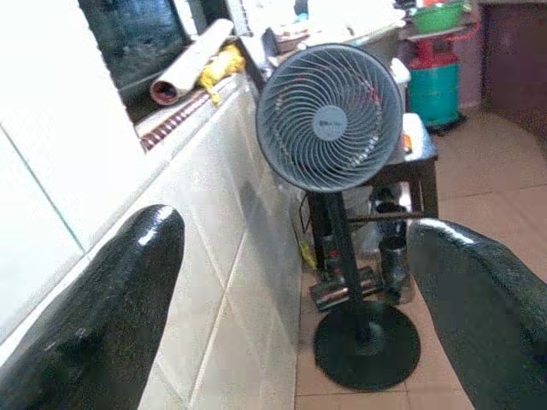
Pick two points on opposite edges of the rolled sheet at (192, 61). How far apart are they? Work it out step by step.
True size ≈ 4.6 cm
Edge pixels: (183, 52), (202, 71)
Apparent size = √((202 − 183)² + (71 − 52)²) = 27 px
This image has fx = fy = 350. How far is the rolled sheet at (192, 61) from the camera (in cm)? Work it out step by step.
Distance = focal length × true size / apparent size = 350 × 4.6 / 27 = 59.6 cm
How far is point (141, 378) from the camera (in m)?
0.075
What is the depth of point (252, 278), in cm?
70.0
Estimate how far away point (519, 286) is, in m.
0.064
